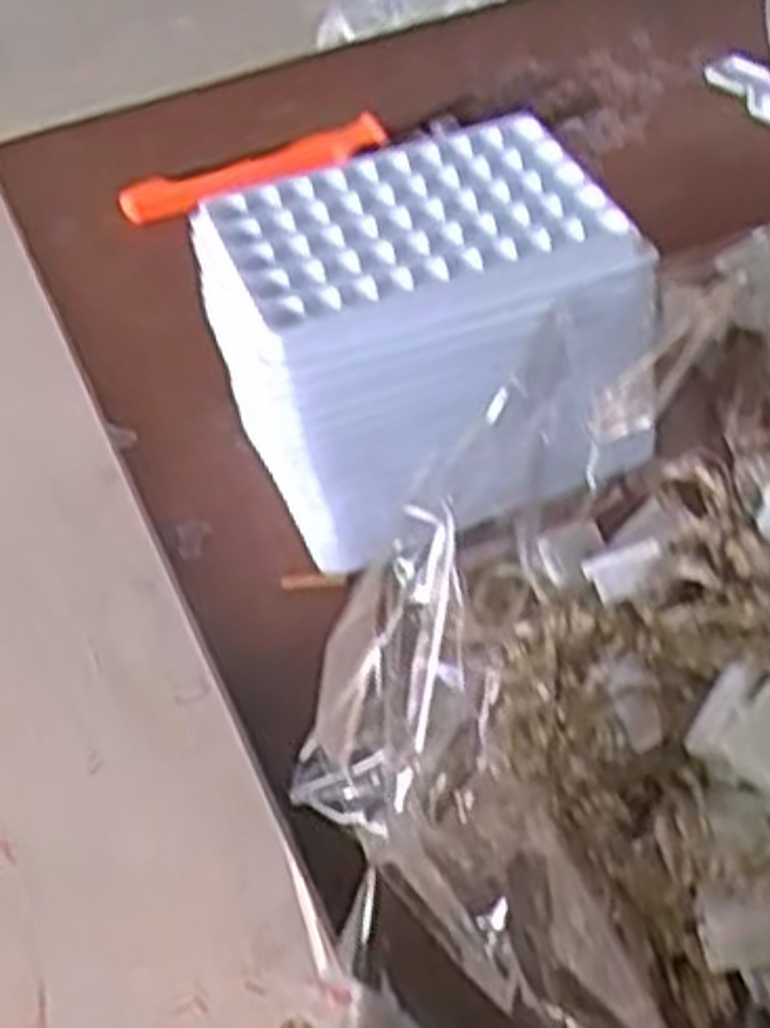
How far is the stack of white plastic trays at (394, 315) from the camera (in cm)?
46.5
